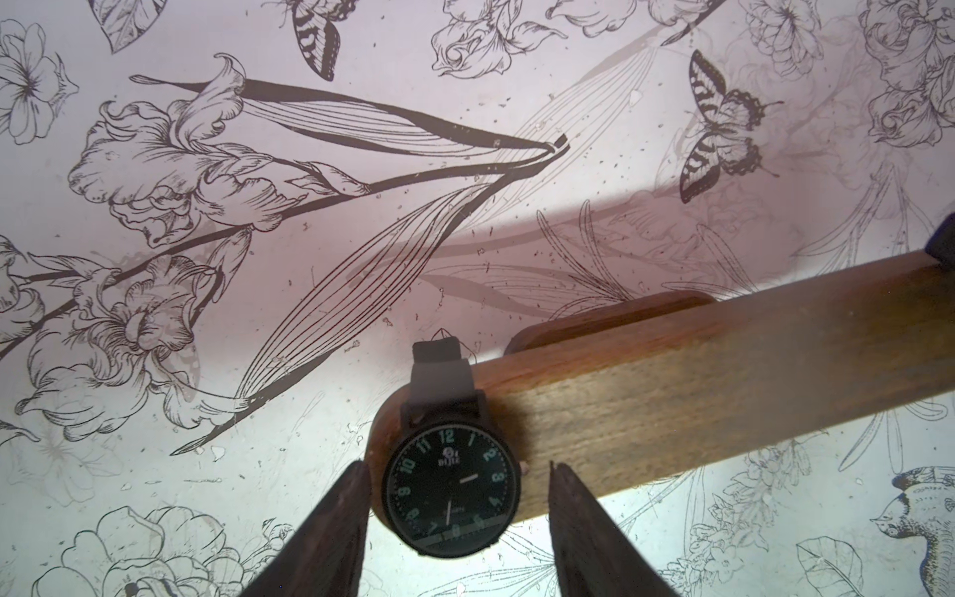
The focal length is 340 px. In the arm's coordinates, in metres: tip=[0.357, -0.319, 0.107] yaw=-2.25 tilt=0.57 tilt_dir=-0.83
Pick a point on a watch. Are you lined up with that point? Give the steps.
Watch: pixel (451, 484)
Spot straight below the gripper: (462, 482)
Gap right in the picture: about -0.003 m
Gap up in the picture: about 0.001 m
Picture right, in the arm's axes = (cos(yaw), sin(yaw)) = (cos(-2.25), sin(-2.25)) = (-0.628, -0.778)
Picture up, in the arm's axes = (-sin(yaw), cos(yaw)) = (0.778, -0.628)
Move = gap right * picture right + gap up * picture up = -0.003 * (-0.628, -0.778) + 0.001 * (0.778, -0.628) = (0.003, 0.002) m
Target = tip + move = (0.357, -0.319) + (0.003, 0.002) = (0.360, -0.317) m
Distance to move = sqrt(0.003^2 + 0.002^2) = 0.004 m
Lined up (within 0.02 m)? 0.004 < 0.02, so yes
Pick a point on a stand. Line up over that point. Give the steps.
Stand: pixel (672, 392)
Spot straight below the gripper: (462, 482)
Gap right in the picture: about 0.071 m
Gap up in the picture: about 0.020 m
Picture right, in the arm's axes = (cos(yaw), sin(yaw)) = (cos(-2.25), sin(-2.25)) = (-0.628, -0.778)
Picture up, in the arm's axes = (-sin(yaw), cos(yaw)) = (0.778, -0.628)
Move = gap right * picture right + gap up * picture up = 0.071 * (-0.628, -0.778) + 0.020 * (0.778, -0.628) = (-0.029, -0.068) m
Target = tip + move = (0.357, -0.319) + (-0.029, -0.068) = (0.328, -0.387) m
Distance to move = sqrt((-0.029)^2 + (-0.068)^2) = 0.074 m
Lined up before moving (within 0.02 m)? 0.074 >= 0.02, so no
